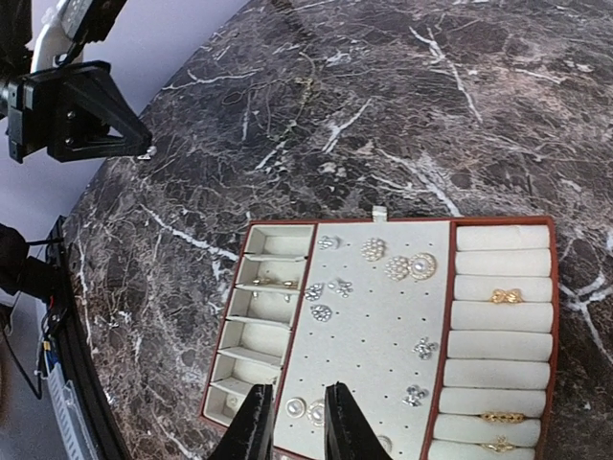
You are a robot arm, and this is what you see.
1. Would pulling the cream-lined tray at <442, 345> to the right bring it closer to the centre of the photo?
No
2. In the camera image, if the gripper moves a little to the left, is it moving away from or toward the tiny silvery stud at <374, 249>?
Away from
